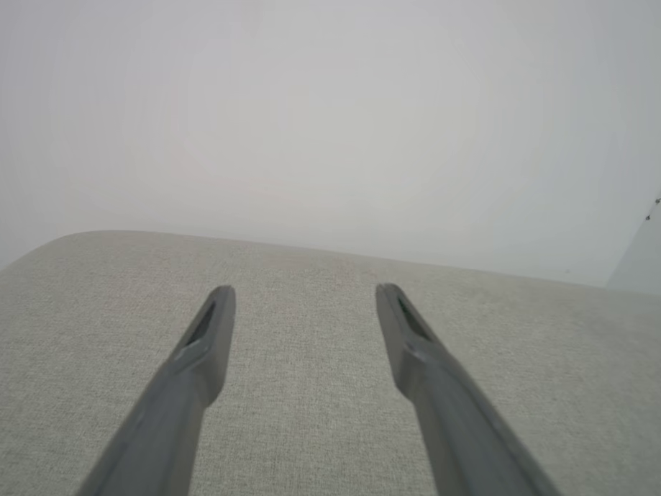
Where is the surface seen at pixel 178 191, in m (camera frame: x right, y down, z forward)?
(-0.269, -0.102, 0.602)

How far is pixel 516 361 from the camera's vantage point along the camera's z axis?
0.320 meters

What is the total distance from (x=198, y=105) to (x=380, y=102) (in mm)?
293

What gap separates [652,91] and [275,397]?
769 mm

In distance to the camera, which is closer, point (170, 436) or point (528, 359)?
point (170, 436)

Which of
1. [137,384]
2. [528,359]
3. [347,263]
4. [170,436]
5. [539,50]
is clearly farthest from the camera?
[539,50]

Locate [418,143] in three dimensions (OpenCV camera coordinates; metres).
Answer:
(0.148, -0.179, 0.605)

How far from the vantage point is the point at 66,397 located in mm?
230

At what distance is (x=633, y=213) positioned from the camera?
0.705m

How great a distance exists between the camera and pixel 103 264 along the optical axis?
39.5 centimetres

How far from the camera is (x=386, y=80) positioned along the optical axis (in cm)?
55.3

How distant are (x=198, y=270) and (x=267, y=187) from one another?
0.841 ft

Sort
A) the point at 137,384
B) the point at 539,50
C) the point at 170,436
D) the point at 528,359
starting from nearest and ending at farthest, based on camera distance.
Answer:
the point at 170,436, the point at 137,384, the point at 528,359, the point at 539,50

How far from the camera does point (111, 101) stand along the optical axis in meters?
0.527

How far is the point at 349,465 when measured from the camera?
0.727 feet

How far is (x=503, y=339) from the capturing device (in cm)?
34.4

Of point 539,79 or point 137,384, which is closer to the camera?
point 137,384

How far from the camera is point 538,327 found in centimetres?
36.5

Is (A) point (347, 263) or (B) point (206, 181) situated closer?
(A) point (347, 263)

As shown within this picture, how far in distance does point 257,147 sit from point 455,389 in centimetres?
57.2

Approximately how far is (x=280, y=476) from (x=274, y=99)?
51.0 centimetres

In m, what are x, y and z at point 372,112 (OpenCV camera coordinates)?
(0.067, -0.223, 0.575)
